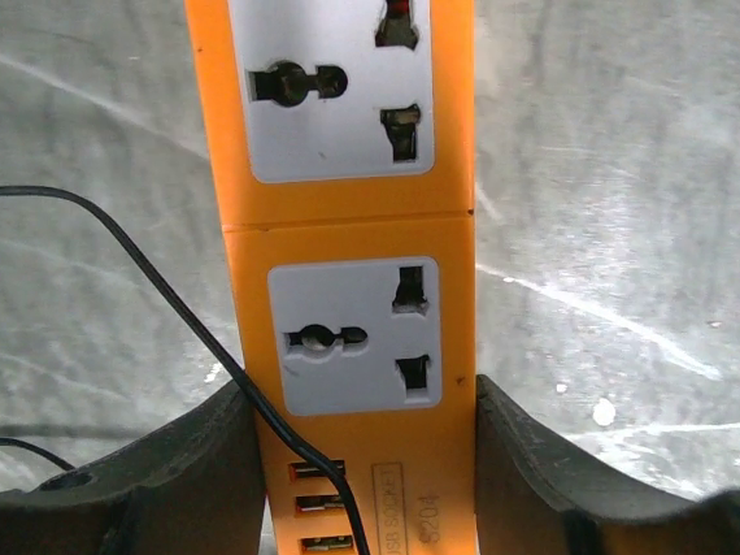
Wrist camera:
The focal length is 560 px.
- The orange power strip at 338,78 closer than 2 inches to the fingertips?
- no
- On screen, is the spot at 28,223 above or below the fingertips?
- above
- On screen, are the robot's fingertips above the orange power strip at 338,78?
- no
